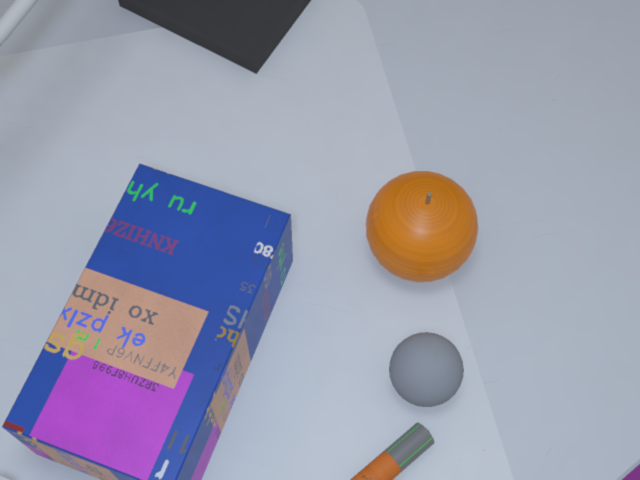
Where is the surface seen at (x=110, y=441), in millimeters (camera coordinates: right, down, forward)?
(-99, 95, 433)

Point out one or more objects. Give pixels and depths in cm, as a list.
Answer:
- ball (426, 369): 47.4 cm
- battery (398, 455): 48.0 cm

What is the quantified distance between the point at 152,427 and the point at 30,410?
0.195 ft

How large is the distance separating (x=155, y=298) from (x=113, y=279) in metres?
0.02

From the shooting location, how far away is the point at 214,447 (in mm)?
493

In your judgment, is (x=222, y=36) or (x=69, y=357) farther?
(x=222, y=36)

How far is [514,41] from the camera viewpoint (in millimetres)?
612

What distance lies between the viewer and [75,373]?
44.7 cm

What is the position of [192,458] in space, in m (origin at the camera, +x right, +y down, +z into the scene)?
(-0.062, 0.106, 0.446)

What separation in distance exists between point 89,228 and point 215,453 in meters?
0.16

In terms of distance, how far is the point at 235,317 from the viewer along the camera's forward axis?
46.0cm

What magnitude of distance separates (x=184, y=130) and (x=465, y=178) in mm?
178

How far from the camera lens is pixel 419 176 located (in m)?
0.51

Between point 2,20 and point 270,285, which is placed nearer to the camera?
point 2,20

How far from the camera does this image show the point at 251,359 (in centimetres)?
51.4

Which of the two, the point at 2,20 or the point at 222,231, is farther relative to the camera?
the point at 222,231

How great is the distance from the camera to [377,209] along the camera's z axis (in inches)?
19.88

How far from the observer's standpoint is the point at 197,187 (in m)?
0.49
